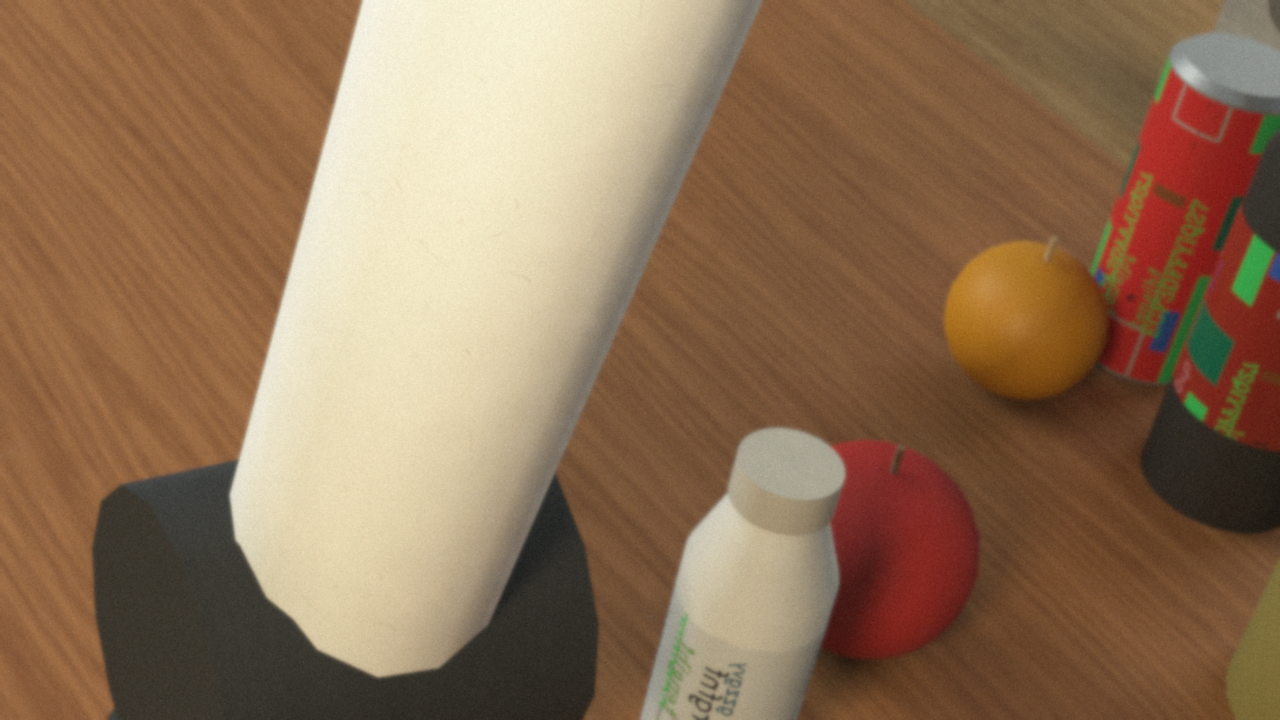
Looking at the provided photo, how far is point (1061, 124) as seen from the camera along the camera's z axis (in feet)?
3.47

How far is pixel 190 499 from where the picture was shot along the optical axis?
549 millimetres

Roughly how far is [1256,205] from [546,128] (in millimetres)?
434

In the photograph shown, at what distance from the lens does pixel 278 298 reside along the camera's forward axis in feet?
2.77

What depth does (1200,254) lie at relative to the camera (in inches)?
33.82

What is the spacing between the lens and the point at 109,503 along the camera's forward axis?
574 mm

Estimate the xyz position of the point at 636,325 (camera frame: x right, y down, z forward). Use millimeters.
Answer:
(-1, -13, 872)

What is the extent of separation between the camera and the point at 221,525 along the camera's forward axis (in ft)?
1.78

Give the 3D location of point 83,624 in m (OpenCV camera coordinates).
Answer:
(-0.170, 0.081, 0.696)

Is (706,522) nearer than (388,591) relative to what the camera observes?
No

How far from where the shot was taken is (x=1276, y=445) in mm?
812

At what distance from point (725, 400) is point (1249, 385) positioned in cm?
18.7

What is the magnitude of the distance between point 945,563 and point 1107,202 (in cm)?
34.5

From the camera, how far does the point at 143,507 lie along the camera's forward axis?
550 millimetres

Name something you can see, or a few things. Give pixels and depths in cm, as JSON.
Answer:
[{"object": "can", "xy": [1182, 198], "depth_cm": 84.8}]

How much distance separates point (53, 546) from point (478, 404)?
298mm

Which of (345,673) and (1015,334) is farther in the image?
(1015,334)

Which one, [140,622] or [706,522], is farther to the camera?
[706,522]
